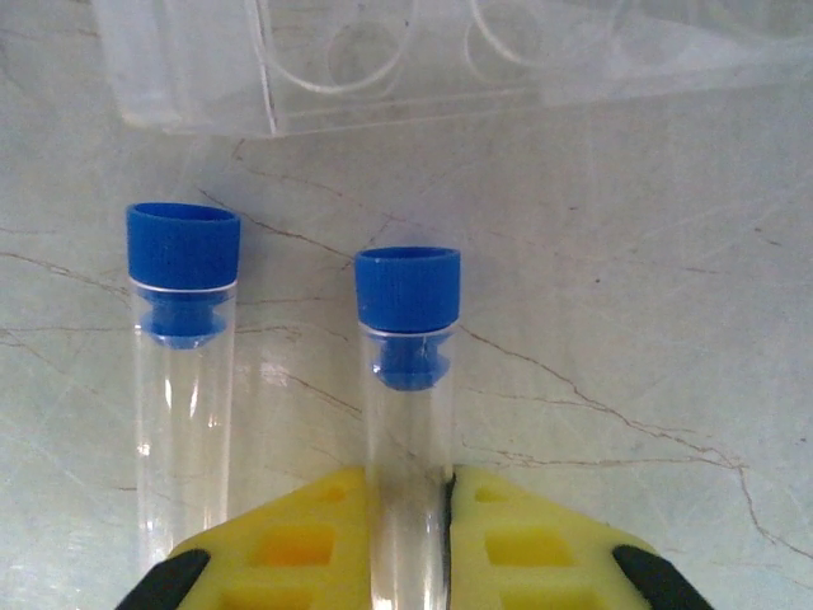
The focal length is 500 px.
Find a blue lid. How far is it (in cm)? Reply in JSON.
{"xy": [408, 286], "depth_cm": 7.1}
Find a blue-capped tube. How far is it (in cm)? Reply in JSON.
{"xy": [182, 247], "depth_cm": 7.1}
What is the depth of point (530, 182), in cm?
7.6
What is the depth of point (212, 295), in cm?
7.5
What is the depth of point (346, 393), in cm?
8.9
